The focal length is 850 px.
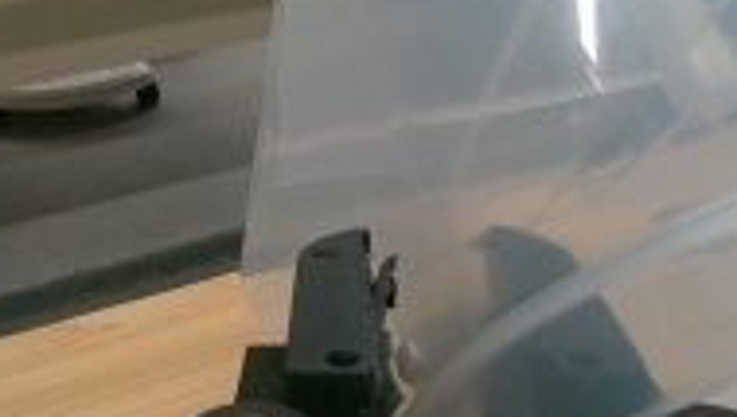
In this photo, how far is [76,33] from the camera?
1.305 meters

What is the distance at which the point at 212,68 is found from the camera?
6.827 ft

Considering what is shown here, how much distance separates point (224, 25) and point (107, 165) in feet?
1.558

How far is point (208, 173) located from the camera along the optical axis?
168.5 centimetres

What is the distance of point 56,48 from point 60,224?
0.374 m

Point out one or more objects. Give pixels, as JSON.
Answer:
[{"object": "lid wall", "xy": [719, 177]}]

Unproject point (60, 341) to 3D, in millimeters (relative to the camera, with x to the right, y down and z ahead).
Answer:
(-161, 69, 433)

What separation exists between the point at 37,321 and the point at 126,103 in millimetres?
727

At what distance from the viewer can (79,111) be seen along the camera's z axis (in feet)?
6.224

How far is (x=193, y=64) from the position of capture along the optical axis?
82.45 inches

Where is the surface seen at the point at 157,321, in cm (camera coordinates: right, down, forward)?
(-11.3, 6.0, 44.5)

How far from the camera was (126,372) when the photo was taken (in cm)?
41.4

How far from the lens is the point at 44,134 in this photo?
1.810m

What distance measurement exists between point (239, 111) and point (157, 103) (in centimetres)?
19.7

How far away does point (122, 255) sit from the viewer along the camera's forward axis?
1.472 meters
